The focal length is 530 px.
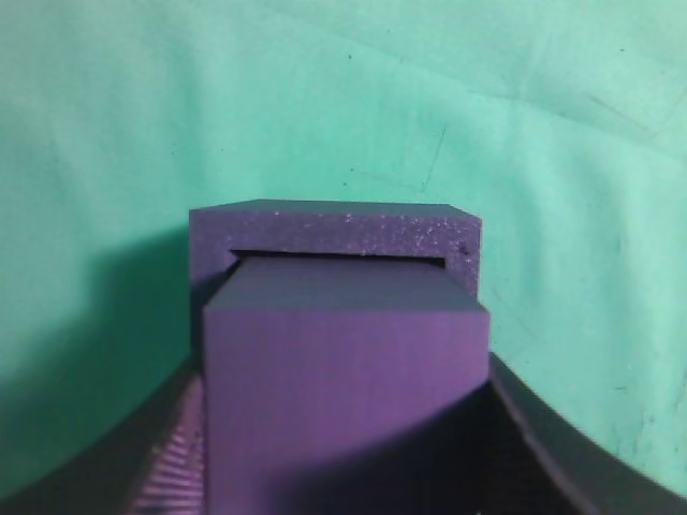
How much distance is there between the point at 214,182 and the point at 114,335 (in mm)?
83

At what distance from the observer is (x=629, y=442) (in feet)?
0.73

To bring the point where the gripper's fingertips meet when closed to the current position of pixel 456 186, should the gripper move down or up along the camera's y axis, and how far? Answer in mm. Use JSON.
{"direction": "up", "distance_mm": 47}

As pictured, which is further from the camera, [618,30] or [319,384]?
[618,30]

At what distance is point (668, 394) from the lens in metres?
0.22

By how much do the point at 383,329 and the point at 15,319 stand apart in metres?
0.22

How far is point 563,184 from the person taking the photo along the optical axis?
21.5cm

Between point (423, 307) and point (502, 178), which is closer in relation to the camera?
point (423, 307)

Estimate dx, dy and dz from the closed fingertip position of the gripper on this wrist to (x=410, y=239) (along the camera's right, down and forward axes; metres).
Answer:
(0.018, -0.025, 0.015)

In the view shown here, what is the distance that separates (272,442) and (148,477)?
0.03 m

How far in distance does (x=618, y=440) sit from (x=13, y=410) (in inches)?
10.61

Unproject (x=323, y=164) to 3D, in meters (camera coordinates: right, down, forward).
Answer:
(-0.009, -0.031, 0.223)

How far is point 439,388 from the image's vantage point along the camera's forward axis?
3.68 inches

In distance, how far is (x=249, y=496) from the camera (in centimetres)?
9.4

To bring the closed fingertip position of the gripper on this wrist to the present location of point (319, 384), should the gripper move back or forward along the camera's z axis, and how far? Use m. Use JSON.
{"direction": "back", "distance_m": 0.029}

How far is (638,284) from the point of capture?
0.712ft

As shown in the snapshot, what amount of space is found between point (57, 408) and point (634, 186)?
0.884 feet

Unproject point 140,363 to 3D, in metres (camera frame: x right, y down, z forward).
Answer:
(-0.092, 0.056, 0.238)

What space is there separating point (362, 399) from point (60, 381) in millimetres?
204

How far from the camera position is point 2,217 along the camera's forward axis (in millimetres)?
239

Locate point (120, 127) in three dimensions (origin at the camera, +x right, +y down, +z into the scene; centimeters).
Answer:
(-9.8, -4.8, 23.0)

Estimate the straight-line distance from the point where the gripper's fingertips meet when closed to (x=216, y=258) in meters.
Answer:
0.04

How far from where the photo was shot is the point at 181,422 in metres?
0.09

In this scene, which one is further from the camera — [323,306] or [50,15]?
[50,15]

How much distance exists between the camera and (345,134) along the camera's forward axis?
8.69 inches
